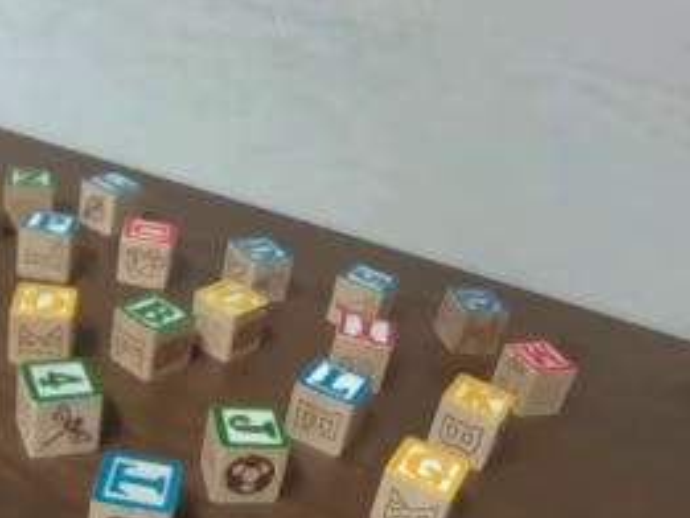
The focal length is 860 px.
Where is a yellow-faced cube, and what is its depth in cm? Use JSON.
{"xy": [421, 479], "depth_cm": 35.6}
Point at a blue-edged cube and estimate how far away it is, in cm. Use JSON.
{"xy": [141, 479], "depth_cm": 32.1}
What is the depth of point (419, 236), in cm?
63.0
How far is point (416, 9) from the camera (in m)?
0.561
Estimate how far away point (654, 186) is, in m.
0.563
